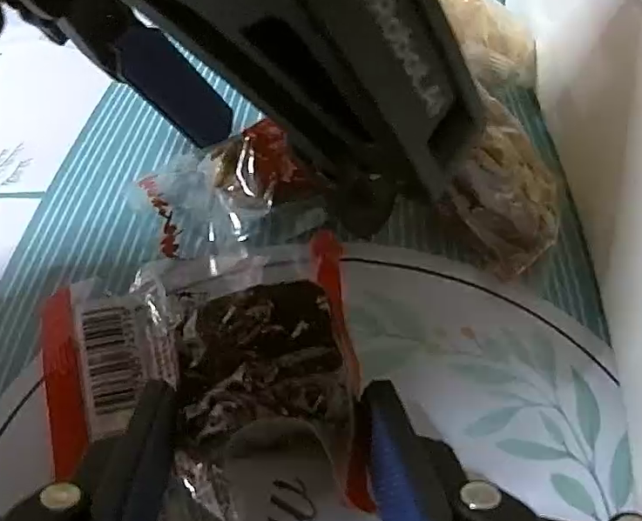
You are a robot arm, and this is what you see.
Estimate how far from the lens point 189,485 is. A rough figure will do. approximately 0.12 m
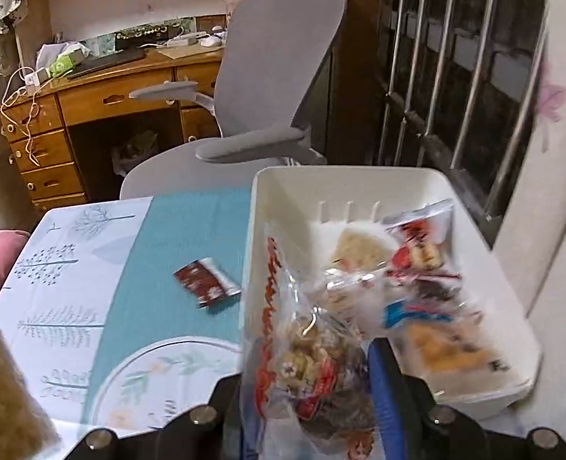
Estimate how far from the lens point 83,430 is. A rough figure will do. approximately 0.26 m
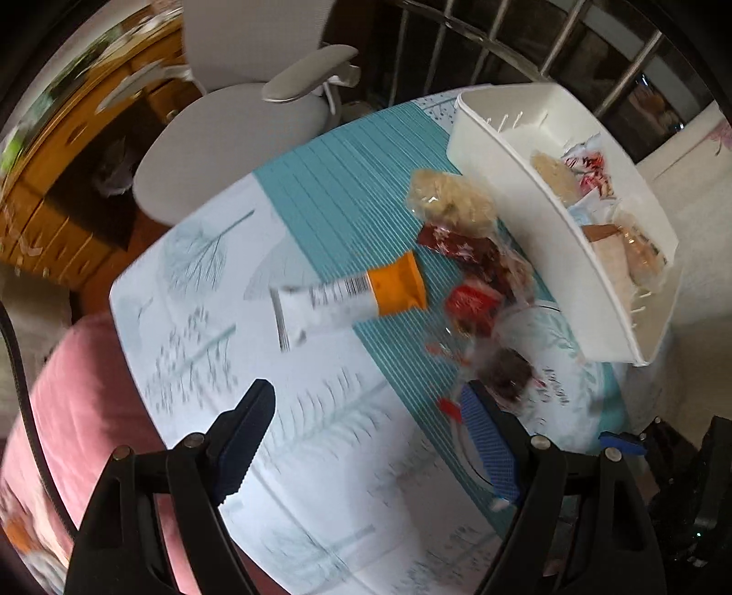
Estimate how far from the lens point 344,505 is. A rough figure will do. approximately 0.21 m
